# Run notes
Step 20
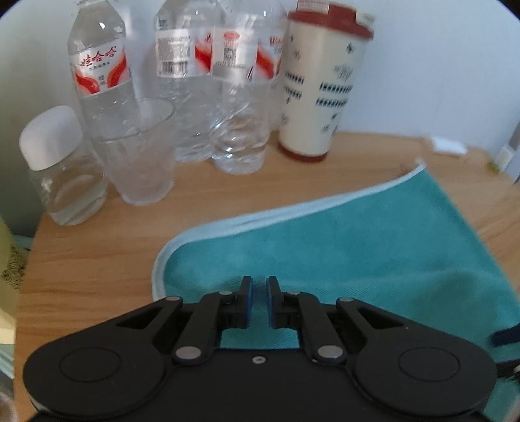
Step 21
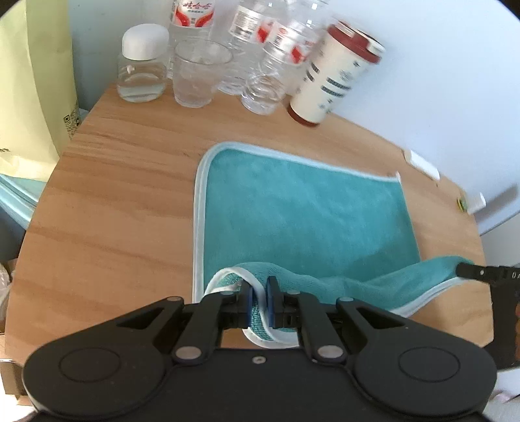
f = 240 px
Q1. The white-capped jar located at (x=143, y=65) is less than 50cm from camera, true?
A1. yes

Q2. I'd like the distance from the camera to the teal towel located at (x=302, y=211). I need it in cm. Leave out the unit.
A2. 31.1

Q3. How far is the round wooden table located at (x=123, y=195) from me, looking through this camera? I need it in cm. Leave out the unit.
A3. 23.9

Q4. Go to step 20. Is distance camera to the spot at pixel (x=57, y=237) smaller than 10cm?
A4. no

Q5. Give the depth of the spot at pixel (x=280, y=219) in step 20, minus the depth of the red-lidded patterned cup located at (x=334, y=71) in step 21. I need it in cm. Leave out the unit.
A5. -6.4

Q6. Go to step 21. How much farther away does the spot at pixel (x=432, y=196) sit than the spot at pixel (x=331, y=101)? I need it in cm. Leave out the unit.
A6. 13.4

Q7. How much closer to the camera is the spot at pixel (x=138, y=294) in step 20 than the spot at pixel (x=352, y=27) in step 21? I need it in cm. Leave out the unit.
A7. 8.1

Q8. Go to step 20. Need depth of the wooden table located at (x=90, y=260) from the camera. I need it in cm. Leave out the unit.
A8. 18.1

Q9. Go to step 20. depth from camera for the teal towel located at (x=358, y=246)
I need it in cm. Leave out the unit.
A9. 21.3

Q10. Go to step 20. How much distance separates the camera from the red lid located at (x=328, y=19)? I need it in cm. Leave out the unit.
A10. 15.2

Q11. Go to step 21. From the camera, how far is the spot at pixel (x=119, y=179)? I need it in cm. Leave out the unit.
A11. 24.4

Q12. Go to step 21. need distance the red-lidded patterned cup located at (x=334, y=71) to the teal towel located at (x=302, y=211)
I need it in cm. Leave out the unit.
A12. 20.9

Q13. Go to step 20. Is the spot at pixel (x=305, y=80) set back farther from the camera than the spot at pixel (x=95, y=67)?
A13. yes

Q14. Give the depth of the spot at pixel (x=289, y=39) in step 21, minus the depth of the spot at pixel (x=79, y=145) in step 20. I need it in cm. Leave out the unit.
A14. 7.3

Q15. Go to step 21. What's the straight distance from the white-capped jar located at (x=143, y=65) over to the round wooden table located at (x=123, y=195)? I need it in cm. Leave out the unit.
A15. 17.8

